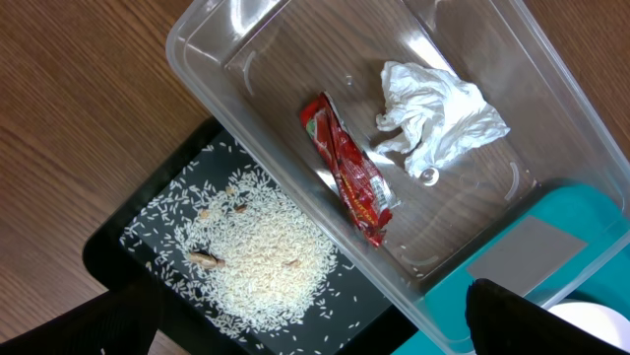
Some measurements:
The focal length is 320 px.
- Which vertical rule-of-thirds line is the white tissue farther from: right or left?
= left
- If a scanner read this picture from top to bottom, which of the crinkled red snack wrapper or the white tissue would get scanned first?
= the white tissue
